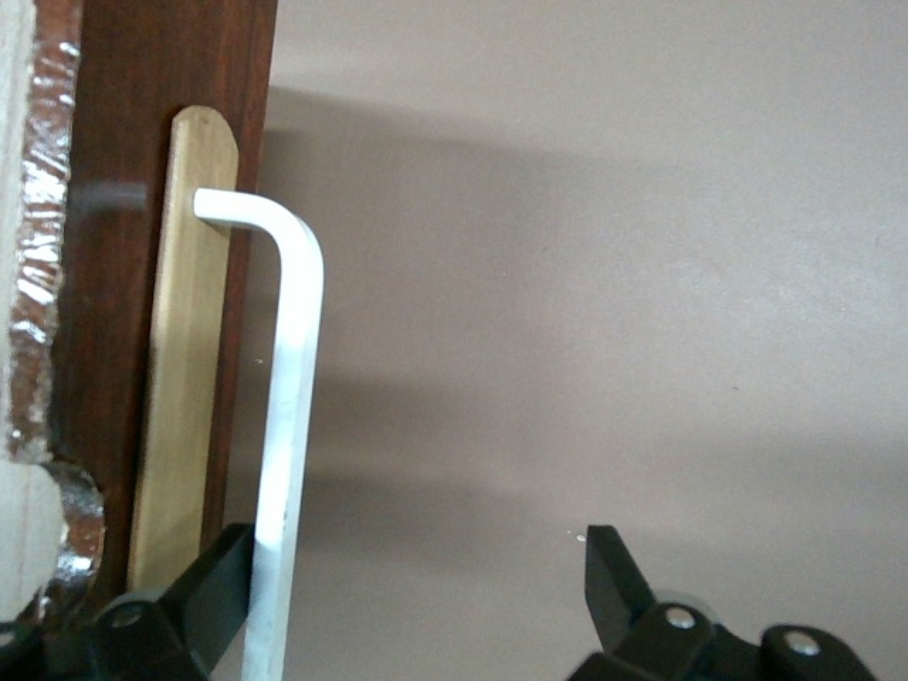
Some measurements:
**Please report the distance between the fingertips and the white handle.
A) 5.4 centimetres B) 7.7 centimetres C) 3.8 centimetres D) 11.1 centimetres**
D

